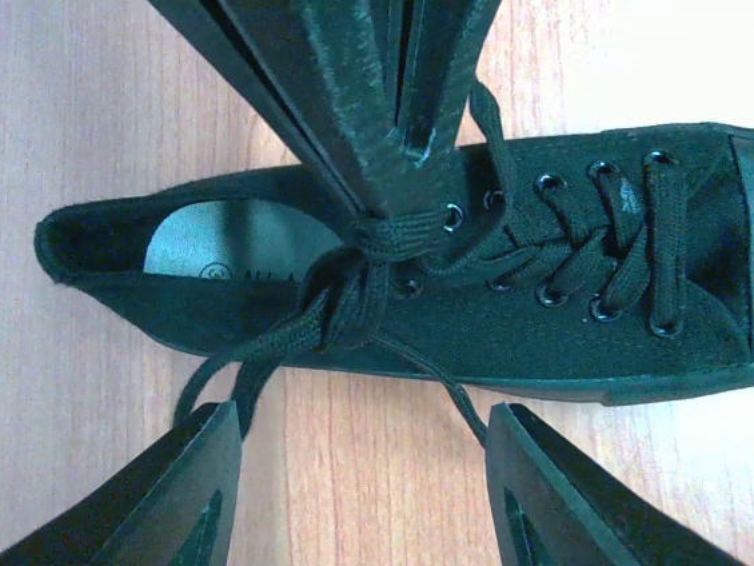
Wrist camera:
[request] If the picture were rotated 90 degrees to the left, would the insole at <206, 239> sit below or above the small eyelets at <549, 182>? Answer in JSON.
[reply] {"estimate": "below"}
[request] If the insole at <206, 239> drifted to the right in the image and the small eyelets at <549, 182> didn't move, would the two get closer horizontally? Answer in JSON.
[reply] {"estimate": "yes"}
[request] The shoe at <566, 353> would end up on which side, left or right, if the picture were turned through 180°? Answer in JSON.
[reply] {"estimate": "left"}
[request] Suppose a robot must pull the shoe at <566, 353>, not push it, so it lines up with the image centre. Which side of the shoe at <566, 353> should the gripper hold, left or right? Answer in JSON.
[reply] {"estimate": "left"}
